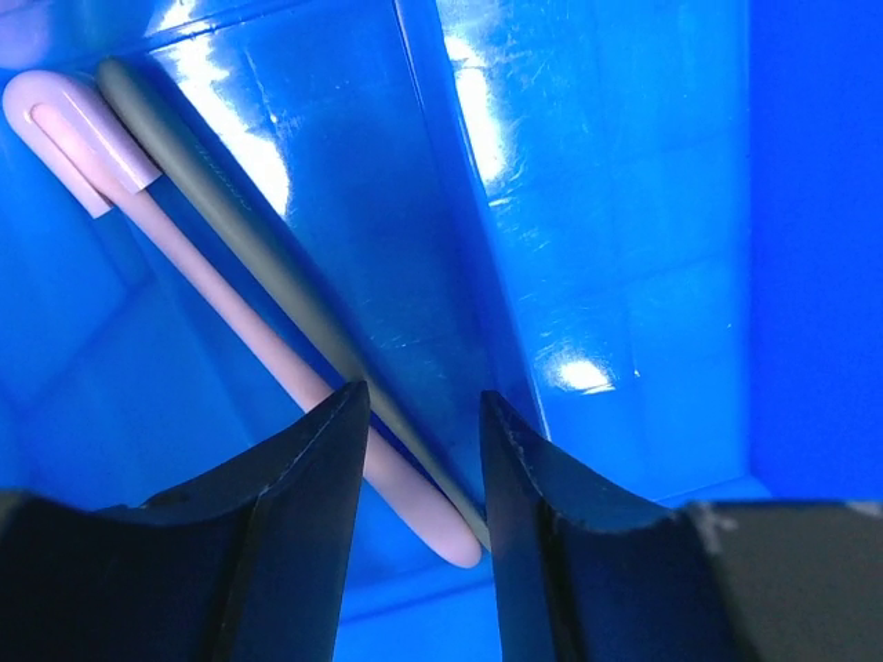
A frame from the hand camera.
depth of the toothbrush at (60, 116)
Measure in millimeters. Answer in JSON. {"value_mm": 103}
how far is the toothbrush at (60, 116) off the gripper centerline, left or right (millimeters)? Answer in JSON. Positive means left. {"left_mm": 68}
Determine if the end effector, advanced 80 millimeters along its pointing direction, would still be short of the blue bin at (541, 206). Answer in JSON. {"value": false}
